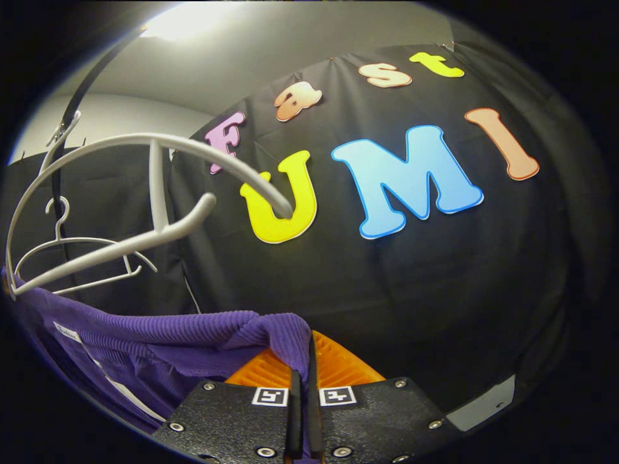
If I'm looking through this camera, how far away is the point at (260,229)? 68.0 centimeters
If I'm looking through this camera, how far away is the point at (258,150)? 74.8 centimeters
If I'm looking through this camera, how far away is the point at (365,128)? 55.8 centimeters
